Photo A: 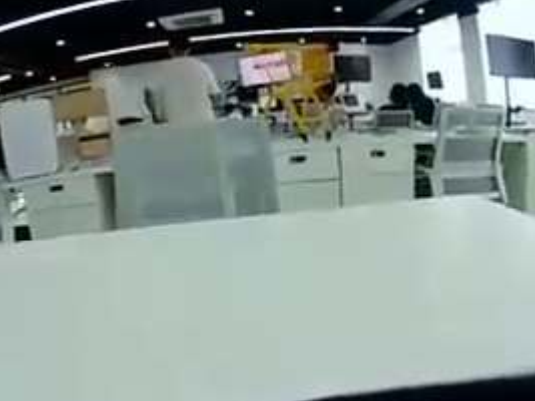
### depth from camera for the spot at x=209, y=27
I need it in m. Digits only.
4.92

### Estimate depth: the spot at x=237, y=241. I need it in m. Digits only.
0.57

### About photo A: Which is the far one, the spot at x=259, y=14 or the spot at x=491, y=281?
spot at x=259, y=14

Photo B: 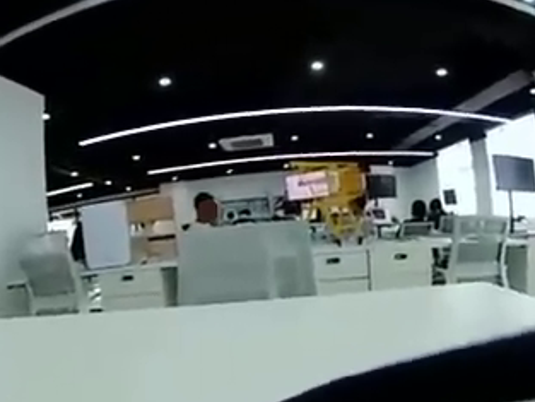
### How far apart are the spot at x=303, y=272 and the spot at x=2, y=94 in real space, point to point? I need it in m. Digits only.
2.85

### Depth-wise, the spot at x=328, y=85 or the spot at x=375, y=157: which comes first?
spot at x=328, y=85

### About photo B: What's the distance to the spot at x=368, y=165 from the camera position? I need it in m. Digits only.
5.41

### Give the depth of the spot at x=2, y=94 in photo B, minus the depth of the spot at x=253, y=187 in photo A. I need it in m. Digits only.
1.21

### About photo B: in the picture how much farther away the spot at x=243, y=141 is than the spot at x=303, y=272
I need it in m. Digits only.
4.00

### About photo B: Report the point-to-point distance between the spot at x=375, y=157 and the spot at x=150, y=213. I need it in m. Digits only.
3.78

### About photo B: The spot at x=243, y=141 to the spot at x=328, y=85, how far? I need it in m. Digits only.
1.44

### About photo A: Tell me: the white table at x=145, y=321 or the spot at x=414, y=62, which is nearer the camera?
white table at x=145, y=321

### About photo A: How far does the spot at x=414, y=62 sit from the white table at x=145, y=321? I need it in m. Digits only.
5.87

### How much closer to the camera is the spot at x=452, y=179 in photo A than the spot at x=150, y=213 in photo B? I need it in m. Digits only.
0.60

